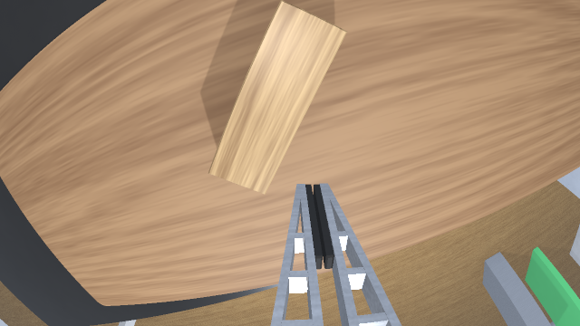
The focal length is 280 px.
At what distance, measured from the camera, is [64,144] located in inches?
7.22

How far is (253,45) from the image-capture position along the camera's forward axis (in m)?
0.16

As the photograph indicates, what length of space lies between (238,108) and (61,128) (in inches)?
6.39

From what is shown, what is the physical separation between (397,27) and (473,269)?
1758mm

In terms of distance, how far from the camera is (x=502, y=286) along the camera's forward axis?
1.15m

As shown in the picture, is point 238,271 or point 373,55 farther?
point 238,271

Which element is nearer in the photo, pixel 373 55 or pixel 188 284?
pixel 373 55

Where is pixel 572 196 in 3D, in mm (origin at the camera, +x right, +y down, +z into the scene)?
(1869, 219, 1193)

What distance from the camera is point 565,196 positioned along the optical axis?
1.18 metres

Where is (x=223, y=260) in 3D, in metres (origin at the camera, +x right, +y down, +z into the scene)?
(-0.061, 0.089, 0.243)

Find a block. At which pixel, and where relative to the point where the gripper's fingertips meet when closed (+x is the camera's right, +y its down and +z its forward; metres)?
[275,96], offset (-0.015, -0.045, 0.043)

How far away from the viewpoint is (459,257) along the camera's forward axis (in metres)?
1.30

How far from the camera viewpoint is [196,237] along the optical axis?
0.754 ft

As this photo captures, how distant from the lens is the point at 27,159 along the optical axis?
187 mm

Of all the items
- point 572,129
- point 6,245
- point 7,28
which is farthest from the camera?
point 6,245

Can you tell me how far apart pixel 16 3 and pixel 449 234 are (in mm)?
1556

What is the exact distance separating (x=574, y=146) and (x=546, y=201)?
1572 mm

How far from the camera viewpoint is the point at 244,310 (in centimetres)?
139.1
